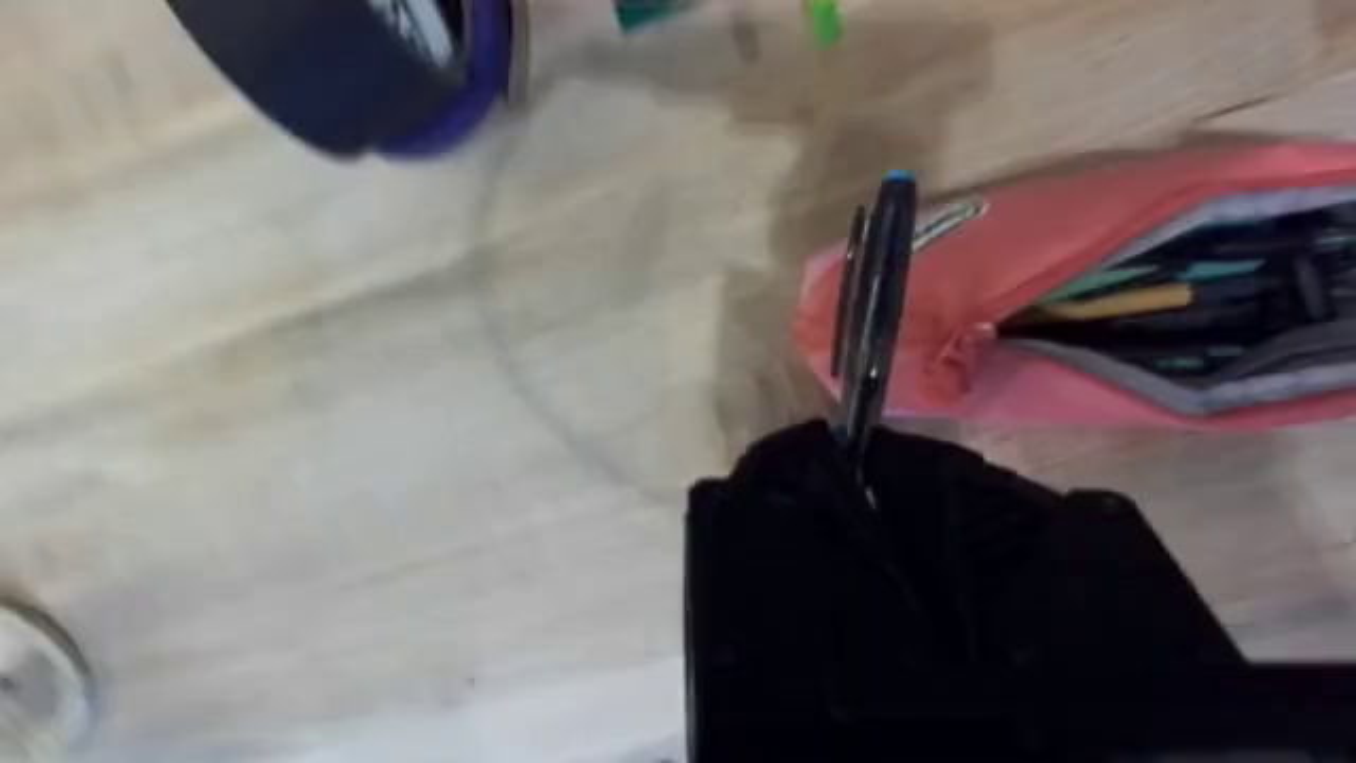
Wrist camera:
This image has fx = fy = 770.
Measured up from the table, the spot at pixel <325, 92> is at 12 centimeters.
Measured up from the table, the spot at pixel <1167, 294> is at 3 centimeters.
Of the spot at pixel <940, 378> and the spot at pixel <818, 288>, the spot at pixel <818, 288> is lower.
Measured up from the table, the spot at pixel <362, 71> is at 12 centimeters.
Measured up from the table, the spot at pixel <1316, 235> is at 3 centimeters.
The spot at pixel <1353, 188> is 8 centimeters above the table.
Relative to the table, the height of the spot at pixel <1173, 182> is 7 centimeters.
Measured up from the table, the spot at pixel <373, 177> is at 0 centimeters.
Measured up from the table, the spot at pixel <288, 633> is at 0 centimeters.
